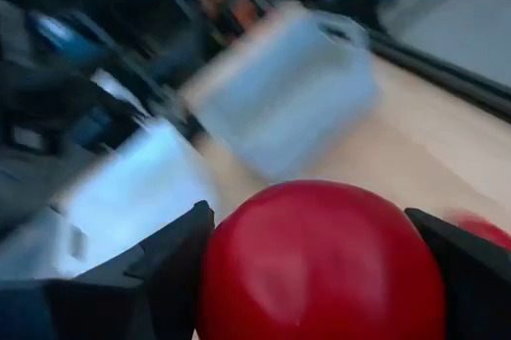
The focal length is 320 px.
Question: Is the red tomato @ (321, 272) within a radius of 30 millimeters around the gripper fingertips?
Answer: No.

